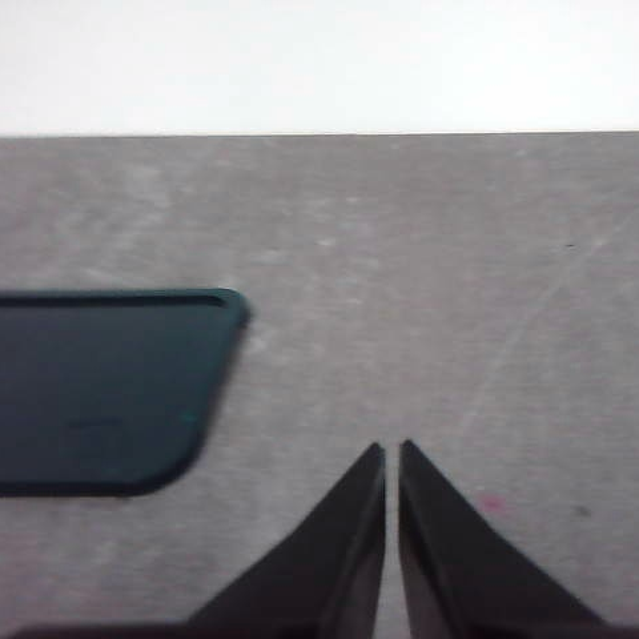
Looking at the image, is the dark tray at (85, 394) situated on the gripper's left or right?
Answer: Left.
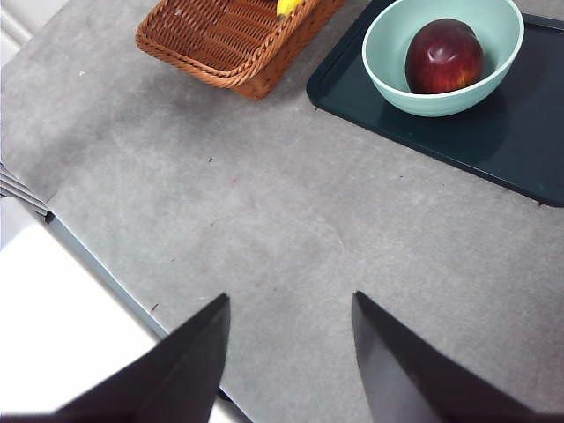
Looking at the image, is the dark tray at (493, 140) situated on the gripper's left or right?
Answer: Right.
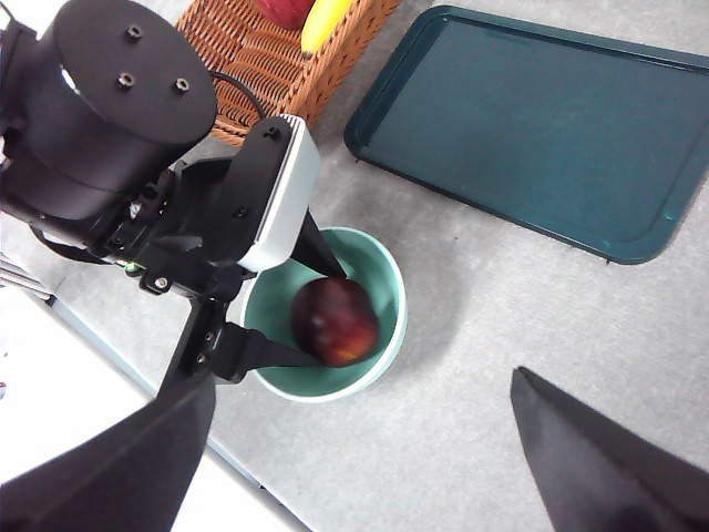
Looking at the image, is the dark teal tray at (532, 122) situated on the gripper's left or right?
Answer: Right.
